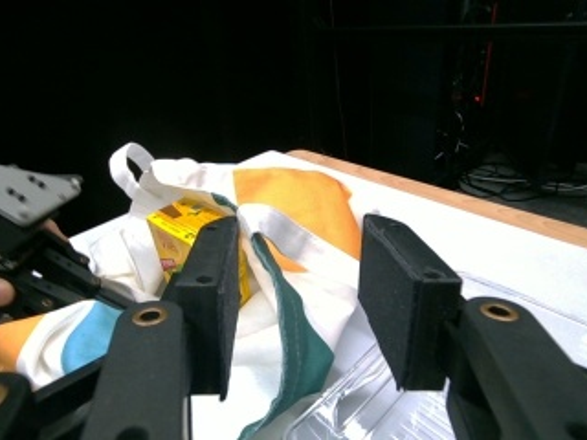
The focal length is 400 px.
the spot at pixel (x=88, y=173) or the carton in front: The carton.
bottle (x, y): Can't see any bottle.
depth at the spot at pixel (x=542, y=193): 1.732 metres.
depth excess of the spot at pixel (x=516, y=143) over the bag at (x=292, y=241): 1.537 metres.
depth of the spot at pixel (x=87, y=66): 0.962 metres.
